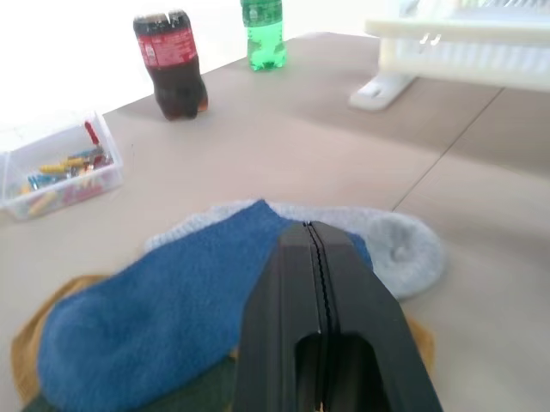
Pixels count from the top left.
**What's the z-distance of the surface at x=184, y=109 from the camera (inches)? No need to be exact. Use a full sentence.**
Seen from the camera, the surface at x=184, y=109 lies at a depth of 17 inches.

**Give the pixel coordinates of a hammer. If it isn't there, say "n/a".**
n/a

**Where in the image do you see a cola bottle, and how far from the camera (in inches)? If it isn't there, say "n/a".**
x=171, y=63, 15 inches

**Which of these is closer to the viewer: the surface at x=177, y=247 or the surface at x=61, y=142? Use a full sentence.**
In the comparison between the surface at x=177, y=247 and the surface at x=61, y=142, the closer to the camera is the surface at x=177, y=247.

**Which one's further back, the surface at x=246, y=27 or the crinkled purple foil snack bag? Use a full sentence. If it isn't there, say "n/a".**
n/a

